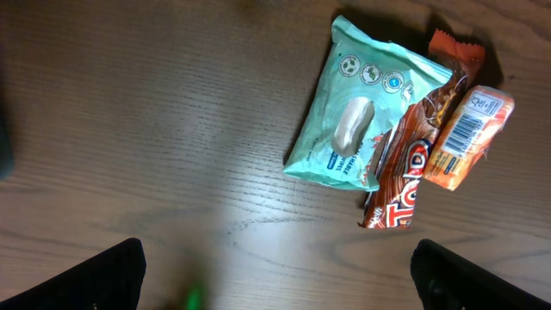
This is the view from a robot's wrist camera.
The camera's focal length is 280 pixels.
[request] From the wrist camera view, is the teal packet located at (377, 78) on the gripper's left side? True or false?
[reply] false
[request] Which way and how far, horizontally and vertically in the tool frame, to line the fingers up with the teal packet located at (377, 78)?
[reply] 6.5 cm to the right, then 3.8 cm up
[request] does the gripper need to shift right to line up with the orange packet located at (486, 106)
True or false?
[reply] true
